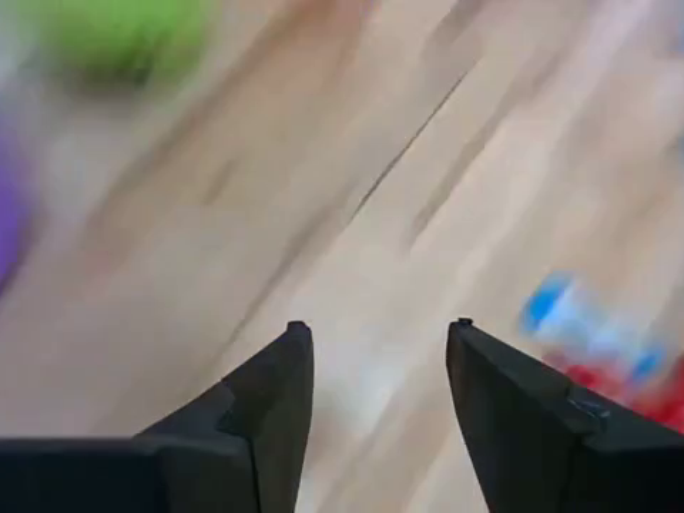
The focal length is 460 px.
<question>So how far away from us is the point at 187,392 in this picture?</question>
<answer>about 26.4 cm</answer>
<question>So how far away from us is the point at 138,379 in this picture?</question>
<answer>about 26.1 cm</answer>
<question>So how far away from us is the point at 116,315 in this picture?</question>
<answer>about 26.8 cm</answer>
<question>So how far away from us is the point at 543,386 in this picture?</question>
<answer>about 7.2 cm</answer>
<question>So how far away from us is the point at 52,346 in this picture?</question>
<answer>about 25.7 cm</answer>
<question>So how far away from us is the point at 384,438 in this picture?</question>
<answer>about 27.8 cm</answer>
